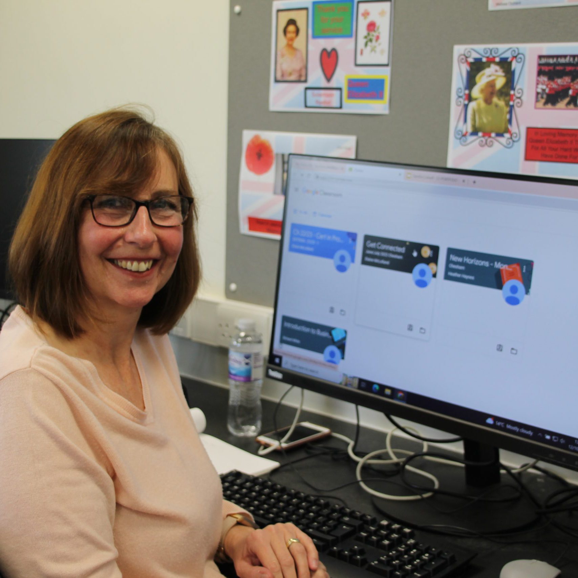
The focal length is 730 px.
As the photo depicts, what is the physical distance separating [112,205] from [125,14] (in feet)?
3.72

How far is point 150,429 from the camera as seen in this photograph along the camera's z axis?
97 cm

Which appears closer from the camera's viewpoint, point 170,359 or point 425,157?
point 170,359

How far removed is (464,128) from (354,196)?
27cm

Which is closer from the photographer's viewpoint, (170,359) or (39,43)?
(170,359)

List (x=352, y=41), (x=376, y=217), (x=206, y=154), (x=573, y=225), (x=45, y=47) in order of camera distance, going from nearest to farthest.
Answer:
(x=573, y=225) < (x=376, y=217) < (x=352, y=41) < (x=206, y=154) < (x=45, y=47)

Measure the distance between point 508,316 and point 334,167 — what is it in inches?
15.4

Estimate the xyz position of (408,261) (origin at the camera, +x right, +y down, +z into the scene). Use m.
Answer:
(0.19, -0.04, 1.17)

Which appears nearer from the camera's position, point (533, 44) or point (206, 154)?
point (533, 44)

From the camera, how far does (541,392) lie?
1049mm

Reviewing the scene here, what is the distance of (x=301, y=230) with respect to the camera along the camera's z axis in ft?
4.26

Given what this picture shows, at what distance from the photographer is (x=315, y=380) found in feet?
4.30

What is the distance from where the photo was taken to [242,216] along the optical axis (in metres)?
1.67

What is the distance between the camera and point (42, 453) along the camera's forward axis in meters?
0.78

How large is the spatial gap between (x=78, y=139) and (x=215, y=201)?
2.70 feet

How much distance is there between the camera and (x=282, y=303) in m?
1.34

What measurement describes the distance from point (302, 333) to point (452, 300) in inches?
12.0

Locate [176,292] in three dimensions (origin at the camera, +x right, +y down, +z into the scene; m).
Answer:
(-0.18, 0.01, 1.17)

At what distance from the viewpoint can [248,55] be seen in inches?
63.7

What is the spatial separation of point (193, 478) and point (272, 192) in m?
0.78

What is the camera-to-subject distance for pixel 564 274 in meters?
1.02

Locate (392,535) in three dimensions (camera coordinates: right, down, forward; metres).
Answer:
(0.14, 0.34, 1.02)

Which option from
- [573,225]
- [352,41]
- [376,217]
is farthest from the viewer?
[352,41]
